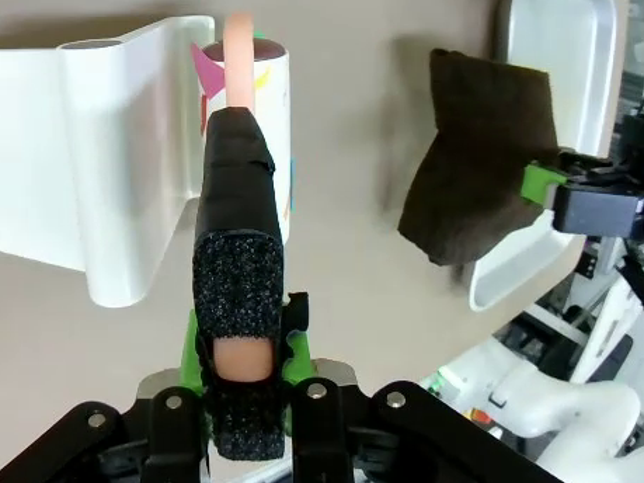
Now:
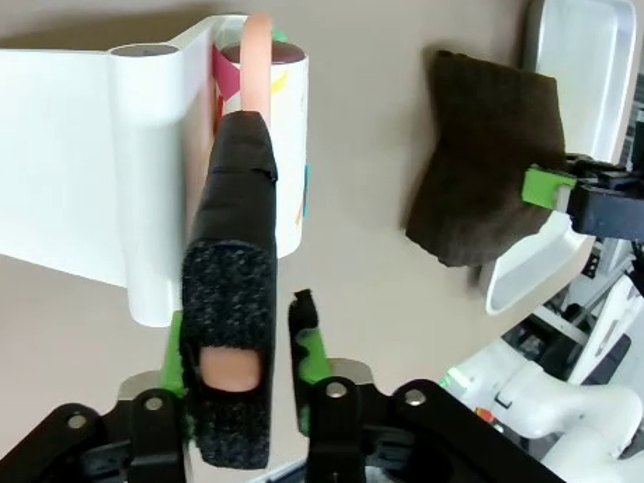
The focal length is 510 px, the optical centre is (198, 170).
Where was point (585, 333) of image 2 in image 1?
[586, 334]
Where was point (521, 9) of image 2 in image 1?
[491, 4]
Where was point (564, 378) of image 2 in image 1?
[566, 379]
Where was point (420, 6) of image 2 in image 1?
[384, 3]
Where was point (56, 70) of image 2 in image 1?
[19, 68]
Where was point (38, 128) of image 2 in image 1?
[5, 123]
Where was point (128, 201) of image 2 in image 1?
[81, 185]
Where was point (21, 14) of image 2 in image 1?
out of view
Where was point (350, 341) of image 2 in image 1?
[329, 338]
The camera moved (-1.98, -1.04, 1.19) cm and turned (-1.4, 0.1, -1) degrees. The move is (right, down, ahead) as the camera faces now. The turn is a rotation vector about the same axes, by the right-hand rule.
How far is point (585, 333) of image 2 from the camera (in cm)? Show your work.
Match in image 1: (586, 334)
Lens distortion: too large to triangulate
Estimated depth ≈ 158.2 cm
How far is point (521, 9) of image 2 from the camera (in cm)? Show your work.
Match in image 1: (491, 4)
Lens distortion: too large to triangulate
Estimated depth ≈ 37.1 cm
